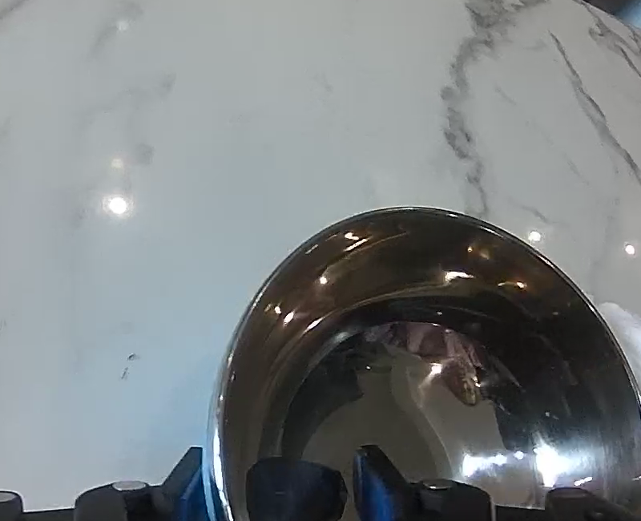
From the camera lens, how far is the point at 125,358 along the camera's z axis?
0.597ft

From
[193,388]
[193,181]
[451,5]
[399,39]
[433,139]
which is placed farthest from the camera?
[451,5]

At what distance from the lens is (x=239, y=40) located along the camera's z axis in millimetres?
276

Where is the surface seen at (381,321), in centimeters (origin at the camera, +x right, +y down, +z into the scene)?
(1.7, 1.6, 16.0)

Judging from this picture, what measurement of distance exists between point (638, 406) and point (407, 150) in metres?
0.166

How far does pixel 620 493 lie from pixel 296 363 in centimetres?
10.4

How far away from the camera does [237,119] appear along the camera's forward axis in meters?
0.249

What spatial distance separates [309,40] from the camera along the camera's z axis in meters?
0.295

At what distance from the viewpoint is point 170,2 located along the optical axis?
27.2cm

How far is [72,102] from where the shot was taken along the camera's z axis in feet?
0.727

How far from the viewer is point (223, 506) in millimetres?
107

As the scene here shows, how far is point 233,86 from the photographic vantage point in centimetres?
25.8

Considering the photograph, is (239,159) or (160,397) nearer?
(160,397)

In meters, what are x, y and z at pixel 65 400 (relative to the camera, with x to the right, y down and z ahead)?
(-0.078, 0.042, 0.168)

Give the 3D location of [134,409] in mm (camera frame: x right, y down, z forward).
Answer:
(-58, 46, 176)

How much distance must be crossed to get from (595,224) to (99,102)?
0.873 ft

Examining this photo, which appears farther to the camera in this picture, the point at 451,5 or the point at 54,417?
the point at 451,5

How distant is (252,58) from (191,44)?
0.030m

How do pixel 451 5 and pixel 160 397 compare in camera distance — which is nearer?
pixel 160 397

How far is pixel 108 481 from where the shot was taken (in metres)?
0.162

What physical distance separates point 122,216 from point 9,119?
0.064 m

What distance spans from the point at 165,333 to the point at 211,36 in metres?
0.153

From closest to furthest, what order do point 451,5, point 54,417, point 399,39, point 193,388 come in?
point 54,417, point 193,388, point 399,39, point 451,5
